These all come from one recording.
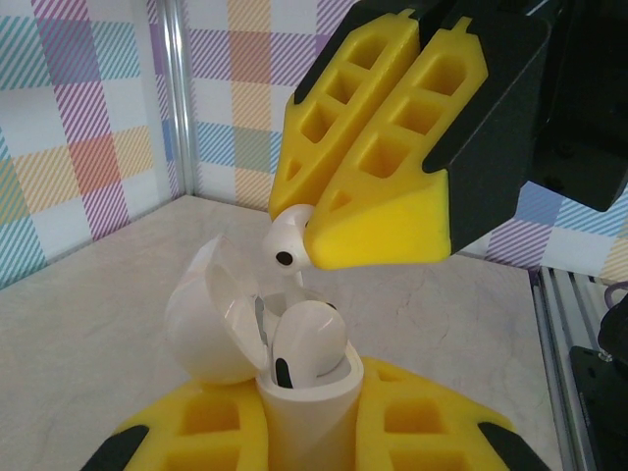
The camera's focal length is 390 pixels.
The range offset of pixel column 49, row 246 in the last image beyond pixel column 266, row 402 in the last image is fifty-five centimetres.
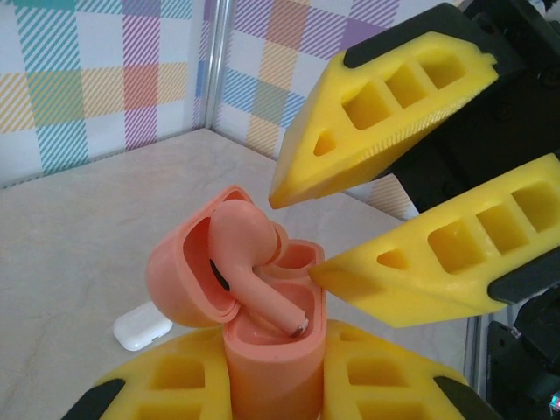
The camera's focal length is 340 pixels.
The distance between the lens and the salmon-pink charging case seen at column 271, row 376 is six centimetres.
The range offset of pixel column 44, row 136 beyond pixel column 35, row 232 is ten centimetres.
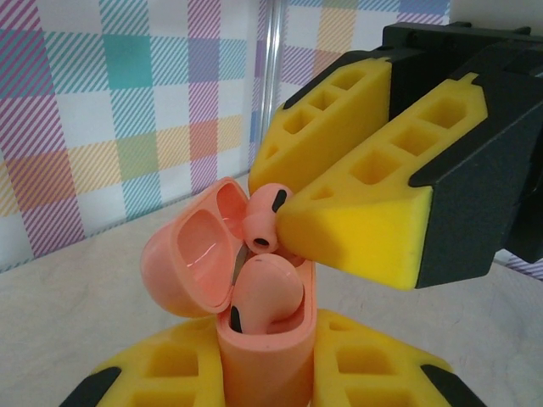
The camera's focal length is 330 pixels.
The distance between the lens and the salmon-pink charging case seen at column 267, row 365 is six centimetres.
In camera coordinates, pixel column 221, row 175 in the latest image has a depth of eighty-nine centimetres.
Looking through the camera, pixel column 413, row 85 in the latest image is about eleven centimetres away.
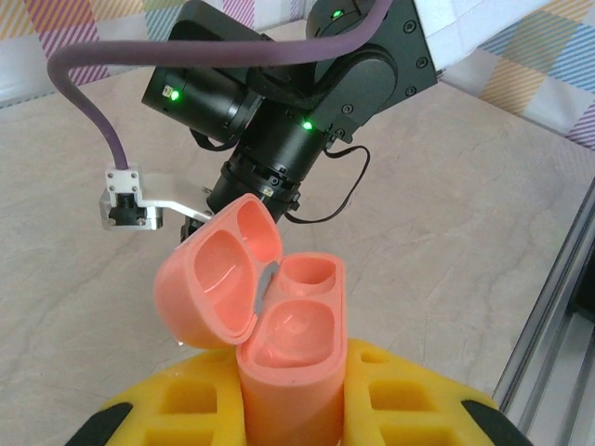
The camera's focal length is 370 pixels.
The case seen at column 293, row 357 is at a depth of seven centimetres.
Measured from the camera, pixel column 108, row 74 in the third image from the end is sixty-three centimetres away.
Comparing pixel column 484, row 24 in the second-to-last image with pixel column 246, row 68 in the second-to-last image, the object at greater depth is pixel column 246, row 68 in the second-to-last image.
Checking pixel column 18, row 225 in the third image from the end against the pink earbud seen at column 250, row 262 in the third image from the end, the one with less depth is the pink earbud seen at column 250, row 262 in the third image from the end.
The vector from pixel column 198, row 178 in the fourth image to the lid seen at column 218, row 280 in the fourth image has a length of forty-two centimetres.
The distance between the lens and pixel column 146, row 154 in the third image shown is sixty-eight centimetres.
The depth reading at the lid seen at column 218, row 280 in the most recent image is eight centimetres.
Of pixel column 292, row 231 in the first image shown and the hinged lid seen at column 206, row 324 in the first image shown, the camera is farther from pixel column 292, row 231 in the first image shown.
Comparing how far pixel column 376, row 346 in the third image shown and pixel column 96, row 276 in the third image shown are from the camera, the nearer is pixel column 376, row 346 in the third image shown.
